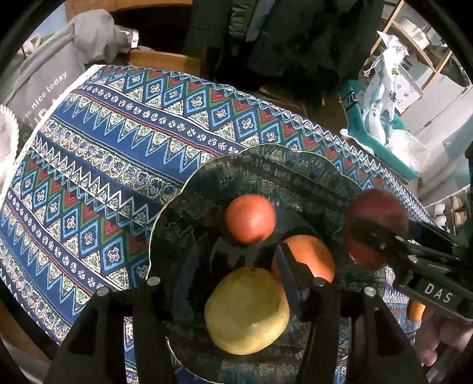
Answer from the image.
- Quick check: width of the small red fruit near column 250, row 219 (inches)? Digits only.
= 1.7
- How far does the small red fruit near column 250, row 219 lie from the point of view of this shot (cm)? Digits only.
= 14.4
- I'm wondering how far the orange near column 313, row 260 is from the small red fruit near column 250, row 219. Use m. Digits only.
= 0.063
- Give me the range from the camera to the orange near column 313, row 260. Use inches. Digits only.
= 5.2
